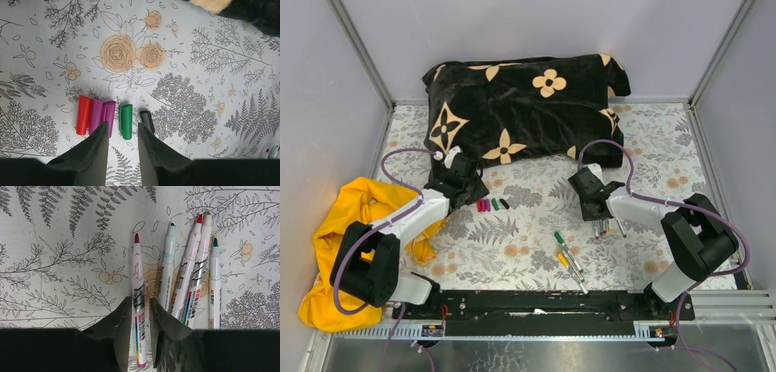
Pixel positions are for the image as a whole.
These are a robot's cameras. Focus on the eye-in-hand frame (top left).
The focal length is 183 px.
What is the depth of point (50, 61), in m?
0.173
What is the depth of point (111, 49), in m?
0.191
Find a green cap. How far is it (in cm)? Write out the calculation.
Pixel: (126, 122)
Endpoints: (125, 104), (125, 139)
Span in pixels = 139 - 104 = 35 px
Actual span ~ 4.2 cm
Depth = focal length * actual span / span in pixels = 183 * 4.2 / 35 = 22.0 cm
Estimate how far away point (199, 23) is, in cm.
22.2
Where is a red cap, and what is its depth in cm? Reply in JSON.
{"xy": [83, 115], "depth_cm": 18.6}
